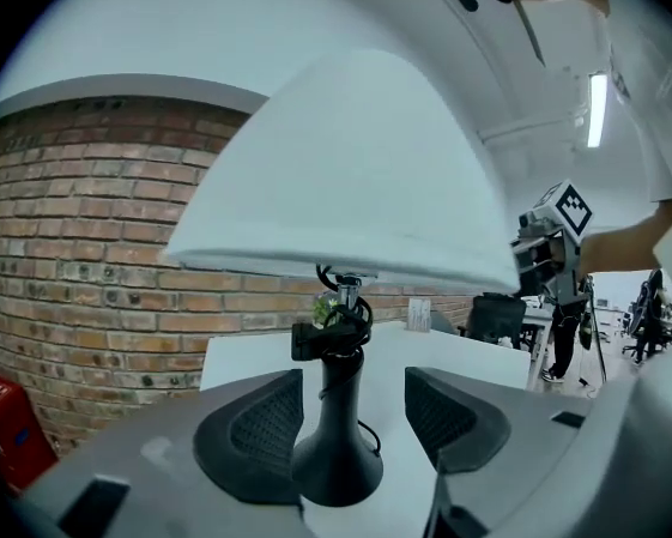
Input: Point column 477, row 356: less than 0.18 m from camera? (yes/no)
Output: no
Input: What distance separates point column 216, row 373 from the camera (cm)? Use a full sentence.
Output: Measured from the camera, point column 216, row 373 is 29.2 cm away.
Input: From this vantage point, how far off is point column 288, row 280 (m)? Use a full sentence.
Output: Looking through the camera, point column 288, row 280 is about 0.578 m away.
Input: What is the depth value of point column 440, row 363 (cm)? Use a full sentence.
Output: Point column 440, row 363 appears at a camera distance of 39.3 cm.
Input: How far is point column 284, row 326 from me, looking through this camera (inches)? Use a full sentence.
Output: In this image, the depth of point column 284, row 326 is roughly 22.2 in.
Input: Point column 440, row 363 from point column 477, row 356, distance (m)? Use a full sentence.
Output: Point column 440, row 363 and point column 477, row 356 are 0.170 m apart.
